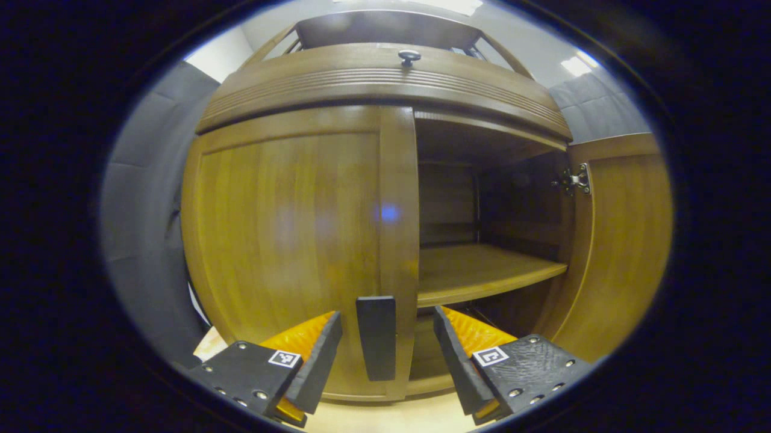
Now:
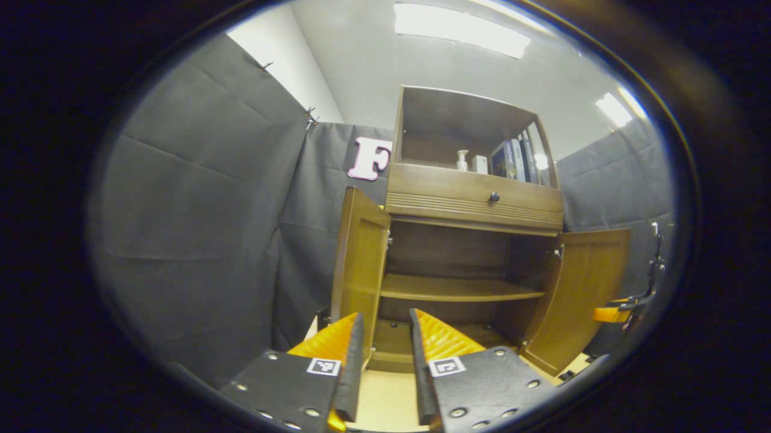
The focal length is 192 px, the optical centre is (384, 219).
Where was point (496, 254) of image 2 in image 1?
[459, 199]
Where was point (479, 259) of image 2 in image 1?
[434, 209]
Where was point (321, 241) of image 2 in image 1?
hidden
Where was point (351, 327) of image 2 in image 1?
on the gripper
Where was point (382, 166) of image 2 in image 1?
hidden
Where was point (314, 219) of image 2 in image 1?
hidden
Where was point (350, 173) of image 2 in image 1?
hidden
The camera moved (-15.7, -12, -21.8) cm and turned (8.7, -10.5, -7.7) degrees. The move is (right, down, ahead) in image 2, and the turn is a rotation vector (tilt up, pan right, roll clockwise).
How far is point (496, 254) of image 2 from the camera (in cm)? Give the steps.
In image 1: (459, 199)
Lens distortion: too large to triangulate
Depth by eye ≈ 72.6 cm
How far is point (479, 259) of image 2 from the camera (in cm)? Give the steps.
In image 1: (434, 209)
Lens distortion: too large to triangulate
Depth by eye ≈ 73.2 cm
